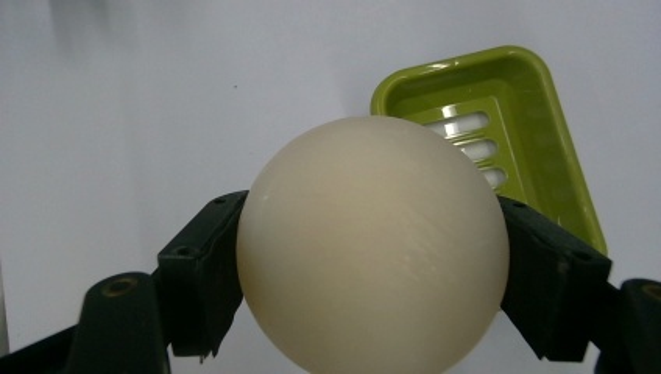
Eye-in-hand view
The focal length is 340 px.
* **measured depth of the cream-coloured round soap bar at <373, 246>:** 0.07m
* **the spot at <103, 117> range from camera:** 0.22m
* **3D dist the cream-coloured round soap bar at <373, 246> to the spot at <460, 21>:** 0.20m
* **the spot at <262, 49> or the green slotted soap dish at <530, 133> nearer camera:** the green slotted soap dish at <530, 133>
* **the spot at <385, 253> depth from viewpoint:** 0.07m
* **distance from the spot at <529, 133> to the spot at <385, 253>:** 0.16m
